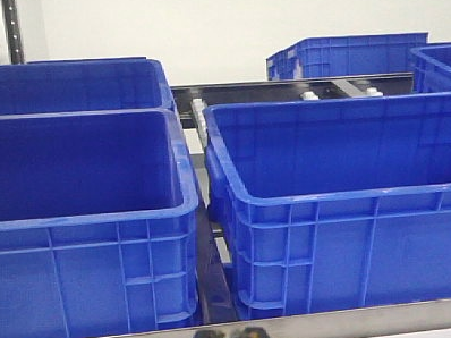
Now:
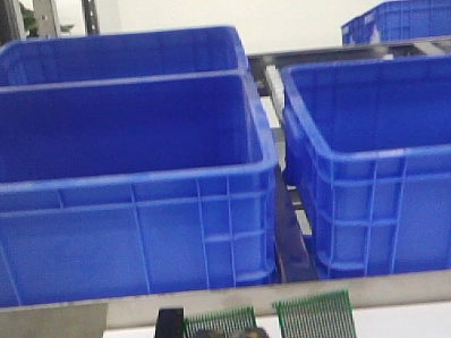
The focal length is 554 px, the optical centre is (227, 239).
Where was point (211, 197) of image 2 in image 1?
[131, 241]
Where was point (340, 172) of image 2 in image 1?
[258, 216]
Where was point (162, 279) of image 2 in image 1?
[82, 324]
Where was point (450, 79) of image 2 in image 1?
[362, 122]
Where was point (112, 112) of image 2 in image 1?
[32, 148]
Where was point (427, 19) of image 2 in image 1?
[345, 56]
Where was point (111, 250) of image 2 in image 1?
[27, 294]
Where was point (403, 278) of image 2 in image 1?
[320, 315]
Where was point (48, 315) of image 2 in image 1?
out of view
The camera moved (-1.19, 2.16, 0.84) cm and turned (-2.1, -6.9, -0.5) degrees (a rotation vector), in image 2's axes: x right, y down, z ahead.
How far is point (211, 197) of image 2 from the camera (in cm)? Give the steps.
Same point in image 1: (131, 241)
Lens distortion: small
Corrected for the turn = (131, 241) rotated by (2.1, 6.9, 0.5) degrees = (199, 220)
Parallax in y = 220 - 197 = 23 px
Pixels from centre = 220 - 239 = -19 px
Depth = (focal length * move down - pixels from centre * move ahead) / parallax = (554 * 2.16 - (-19) * 0.84) / 23 = (1196.64 - (-15.96)) / 23 = 1212.6 / 23 = 52.7 cm
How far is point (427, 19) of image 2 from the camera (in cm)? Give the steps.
Same point in image 1: (345, 56)
Lens distortion: small
Corrected for the turn = (345, 56) rotated by (2.1, 6.9, 0.5) degrees = (421, 28)
Parallax in y = 28 - 19 = 9 px, too small to triangulate
Depth: about 173.8 cm
